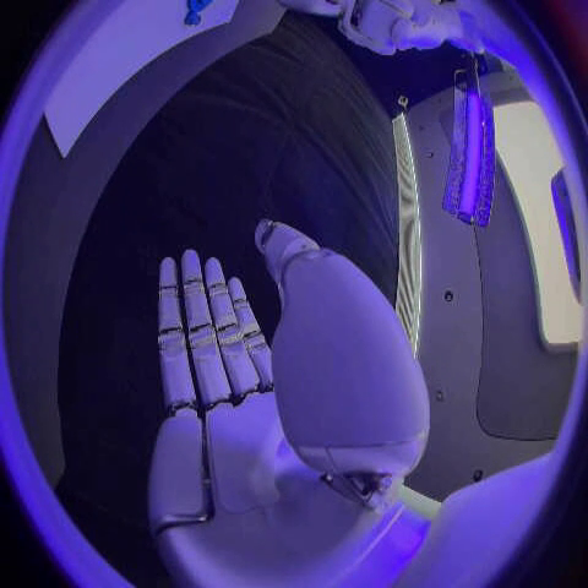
For the surface at (320, 159) versus the surface at (370, 156), closer to the camera is the surface at (320, 159).
Seen from the camera, of the surface at (332, 169) and the surface at (403, 245) the further one is the surface at (403, 245).
By my estimate, the surface at (342, 143) is 88.7 cm from the camera.
The real-world distance between the surface at (370, 156) and the surface at (332, 169) is approximately 54.8 cm.
Seen from the camera, the surface at (368, 184) lies at a depth of 100.9 cm.
The distance between the lens and the surface at (205, 136) is 50.2 cm.
The direct distance between the surface at (368, 184) and the surface at (403, 245) works out to 56.4 cm.
